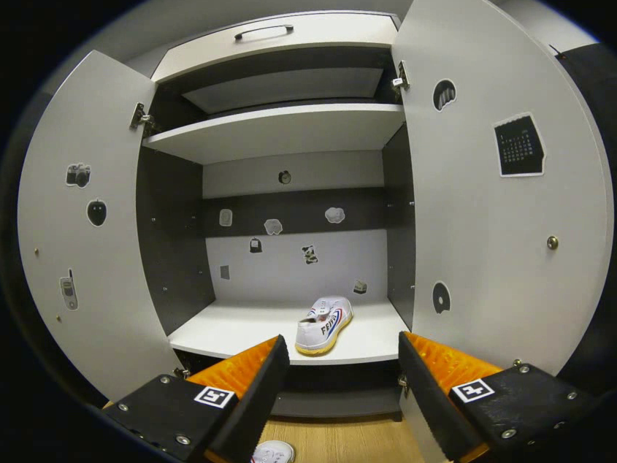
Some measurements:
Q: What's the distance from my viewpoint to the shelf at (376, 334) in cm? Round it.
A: 41 cm
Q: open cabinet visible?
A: yes
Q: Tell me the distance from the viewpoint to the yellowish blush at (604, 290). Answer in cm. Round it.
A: no yellowish blush in view
